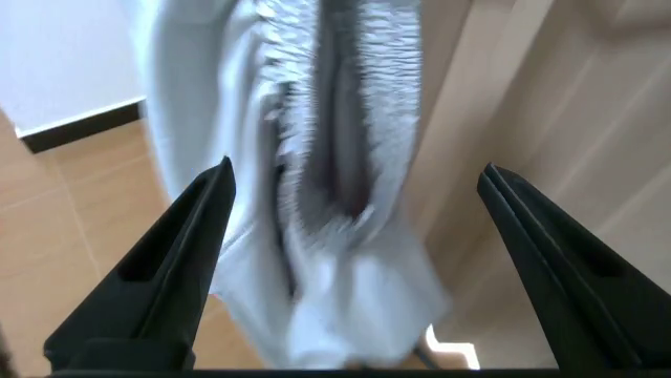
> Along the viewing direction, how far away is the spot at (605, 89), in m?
roughly 0.484 m
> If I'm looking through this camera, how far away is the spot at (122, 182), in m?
roughly 1.678 m
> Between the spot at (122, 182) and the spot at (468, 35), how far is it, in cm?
roughly 169.7 cm
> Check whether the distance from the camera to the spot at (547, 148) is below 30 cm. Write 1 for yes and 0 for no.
0
